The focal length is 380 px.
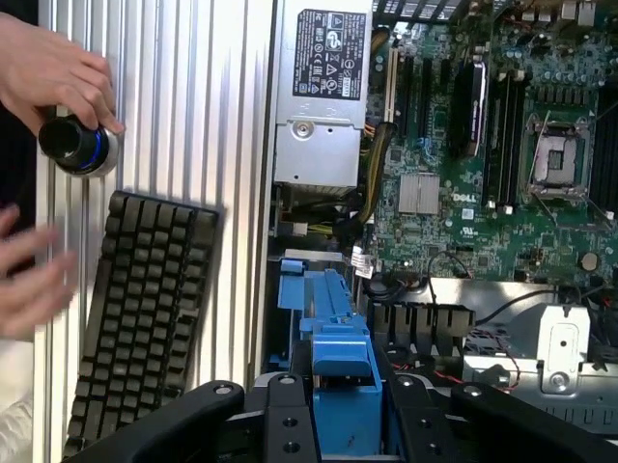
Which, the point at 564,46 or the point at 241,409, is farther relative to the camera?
the point at 564,46

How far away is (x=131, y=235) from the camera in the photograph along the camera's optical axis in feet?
1.40

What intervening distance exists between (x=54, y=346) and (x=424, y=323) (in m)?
0.44

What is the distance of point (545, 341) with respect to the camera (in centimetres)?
36.0

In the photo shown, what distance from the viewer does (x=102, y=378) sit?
430 millimetres

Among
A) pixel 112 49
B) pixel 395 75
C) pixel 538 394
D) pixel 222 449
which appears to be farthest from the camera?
pixel 112 49

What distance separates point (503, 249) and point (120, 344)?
0.46 metres

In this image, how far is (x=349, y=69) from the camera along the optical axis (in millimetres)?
281

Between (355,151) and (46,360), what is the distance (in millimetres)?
457

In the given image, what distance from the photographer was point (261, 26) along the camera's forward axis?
1.466 ft

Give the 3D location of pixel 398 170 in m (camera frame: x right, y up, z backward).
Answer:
(0.103, 0.075, -0.433)

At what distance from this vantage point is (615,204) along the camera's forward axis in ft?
1.41

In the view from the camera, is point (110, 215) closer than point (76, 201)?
Yes

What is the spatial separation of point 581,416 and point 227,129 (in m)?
0.48

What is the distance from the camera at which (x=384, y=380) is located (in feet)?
0.37

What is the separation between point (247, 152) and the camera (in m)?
0.46

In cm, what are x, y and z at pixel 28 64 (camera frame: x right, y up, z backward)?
(-28.7, 17.7, -38.6)

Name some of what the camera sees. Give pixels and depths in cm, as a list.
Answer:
- black keyboard (146, 309): 42.5 cm
